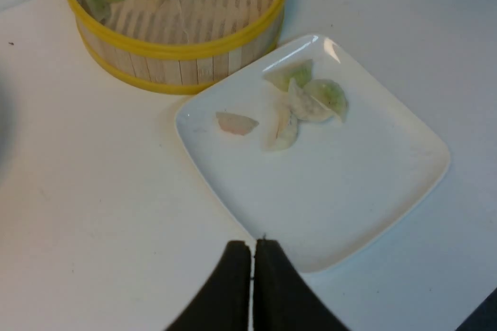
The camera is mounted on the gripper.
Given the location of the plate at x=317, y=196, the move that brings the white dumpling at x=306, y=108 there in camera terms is 0cm right, 10cm down and 5cm back.
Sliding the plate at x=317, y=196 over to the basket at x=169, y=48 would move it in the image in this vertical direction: up.
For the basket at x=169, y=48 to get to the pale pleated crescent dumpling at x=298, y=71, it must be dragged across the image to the right.
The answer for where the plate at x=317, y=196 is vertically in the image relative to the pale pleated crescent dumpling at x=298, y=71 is down.
